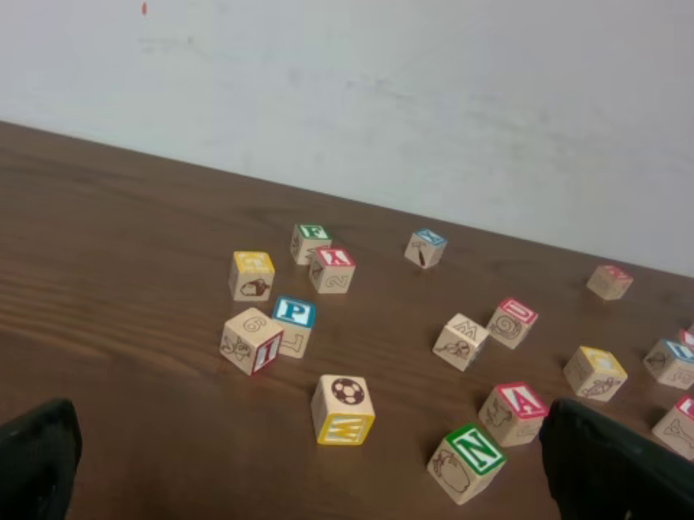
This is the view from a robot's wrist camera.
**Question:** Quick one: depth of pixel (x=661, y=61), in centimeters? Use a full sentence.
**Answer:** From where the picture was taken, pixel (x=661, y=61) is about 56.3 centimeters away.

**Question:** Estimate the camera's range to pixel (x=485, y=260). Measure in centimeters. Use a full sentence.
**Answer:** The depth of pixel (x=485, y=260) is 57.6 centimeters.

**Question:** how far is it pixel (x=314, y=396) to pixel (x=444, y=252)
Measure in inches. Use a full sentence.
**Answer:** The direct distance between pixel (x=314, y=396) and pixel (x=444, y=252) works out to 12.4 inches.

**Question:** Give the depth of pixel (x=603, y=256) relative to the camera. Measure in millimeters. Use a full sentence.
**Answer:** Pixel (x=603, y=256) sits 697 millimeters from the camera.

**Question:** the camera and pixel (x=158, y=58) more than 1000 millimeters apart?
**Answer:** no

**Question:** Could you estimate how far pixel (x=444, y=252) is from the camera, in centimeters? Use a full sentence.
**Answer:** In camera coordinates, pixel (x=444, y=252) has a depth of 56.9 centimeters.

